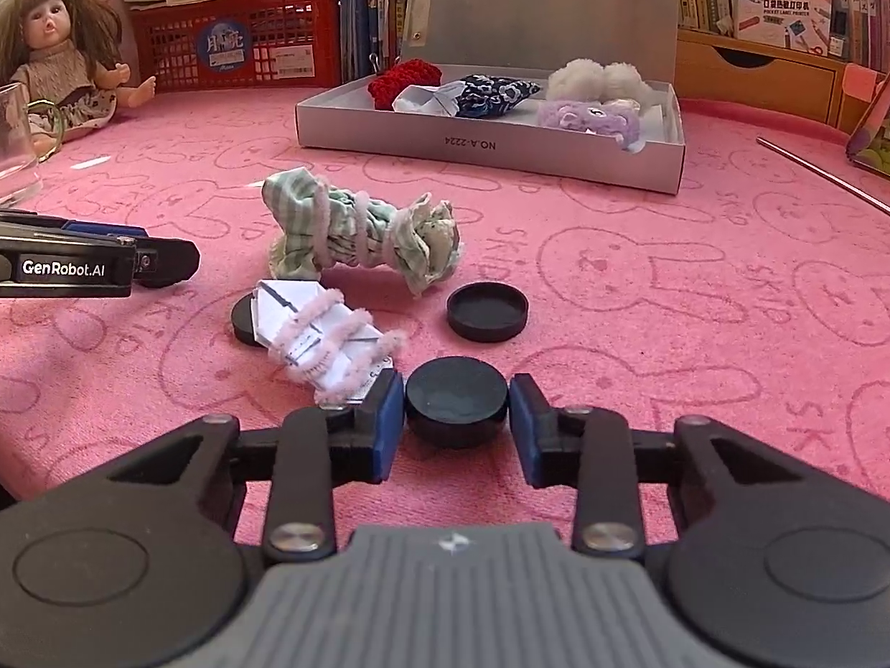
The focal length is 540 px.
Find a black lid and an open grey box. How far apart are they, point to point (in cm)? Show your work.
Black lid: at (486, 312), depth ~ 21.8 cm
Open grey box: at (489, 149), depth ~ 36.3 cm
Difference in the image plane ~ 9.7 cm
Depth difference = 36.3 - 21.8 = 14.5 cm
Total distance = sqrt(difference in the image plane**2 + depth difference**2) = sqrt(9.7**2 + 14.5**2) = 17.4 cm
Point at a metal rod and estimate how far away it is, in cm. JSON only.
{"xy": [858, 193], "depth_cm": 34.5}
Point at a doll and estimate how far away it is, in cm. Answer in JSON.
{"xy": [61, 62], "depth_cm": 50.1}
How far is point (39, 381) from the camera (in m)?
0.176
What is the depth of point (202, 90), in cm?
69.1
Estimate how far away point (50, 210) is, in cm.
33.5
